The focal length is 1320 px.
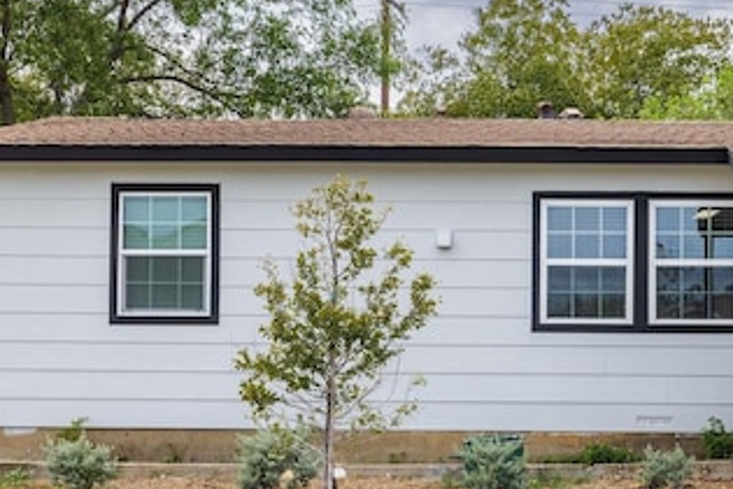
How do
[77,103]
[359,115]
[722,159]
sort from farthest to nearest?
[77,103] > [359,115] > [722,159]

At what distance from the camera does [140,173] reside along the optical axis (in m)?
12.5

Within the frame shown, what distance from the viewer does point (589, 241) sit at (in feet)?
39.2

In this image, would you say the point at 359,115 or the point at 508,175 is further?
the point at 359,115

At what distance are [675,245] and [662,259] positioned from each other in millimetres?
181

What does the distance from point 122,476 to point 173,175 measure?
2.75 metres

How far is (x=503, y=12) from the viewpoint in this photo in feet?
130

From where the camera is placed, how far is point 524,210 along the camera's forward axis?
12.0m

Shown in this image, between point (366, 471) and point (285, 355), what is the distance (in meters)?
5.52

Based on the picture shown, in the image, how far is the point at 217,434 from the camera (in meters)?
12.3

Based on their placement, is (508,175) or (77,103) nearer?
(508,175)

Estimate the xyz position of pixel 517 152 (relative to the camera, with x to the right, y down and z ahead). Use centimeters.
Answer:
(135, -82, 1179)

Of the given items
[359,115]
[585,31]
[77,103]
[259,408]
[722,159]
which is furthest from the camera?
[585,31]

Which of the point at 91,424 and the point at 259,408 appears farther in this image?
the point at 91,424

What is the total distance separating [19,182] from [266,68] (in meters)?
9.97

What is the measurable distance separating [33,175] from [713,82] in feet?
71.6

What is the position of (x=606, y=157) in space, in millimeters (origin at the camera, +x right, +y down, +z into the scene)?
(2139, -783, 11691)

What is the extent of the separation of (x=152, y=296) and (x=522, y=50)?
28.2 m

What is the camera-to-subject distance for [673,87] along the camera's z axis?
126 ft

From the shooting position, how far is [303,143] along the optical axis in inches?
478

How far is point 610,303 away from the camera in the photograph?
11.9 metres

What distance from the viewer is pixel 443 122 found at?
14212 millimetres

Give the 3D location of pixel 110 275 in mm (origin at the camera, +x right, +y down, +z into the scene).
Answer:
(-2331, 292, 12489)
